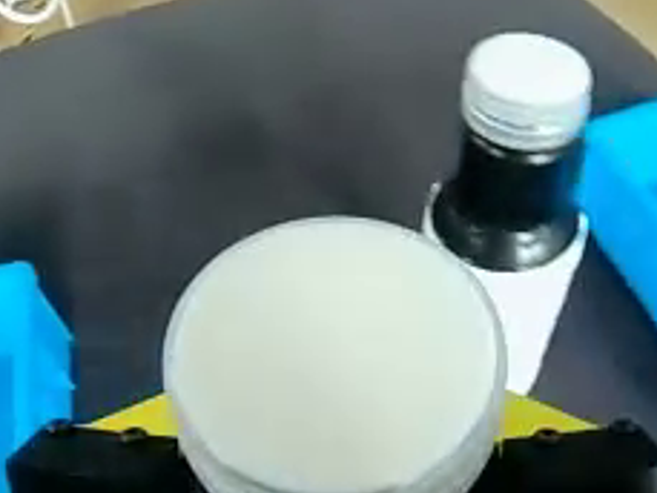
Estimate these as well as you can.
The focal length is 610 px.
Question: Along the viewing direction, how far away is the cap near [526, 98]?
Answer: approximately 17.8 cm

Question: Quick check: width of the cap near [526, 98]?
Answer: approximately 4.0 cm

